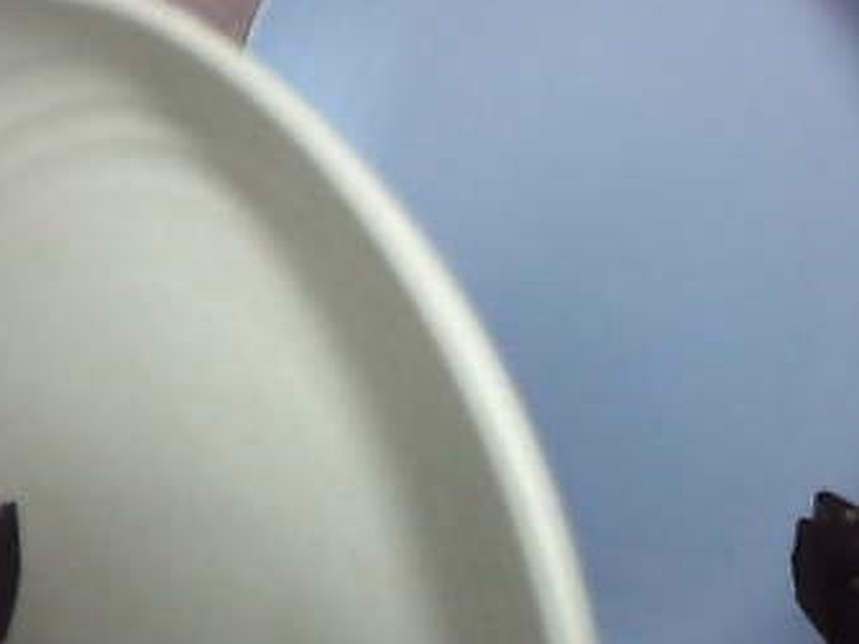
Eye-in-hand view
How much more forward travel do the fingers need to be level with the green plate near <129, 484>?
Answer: about 0.051 metres
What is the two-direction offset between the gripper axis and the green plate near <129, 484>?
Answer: left by 0.046 metres, down by 0.022 metres
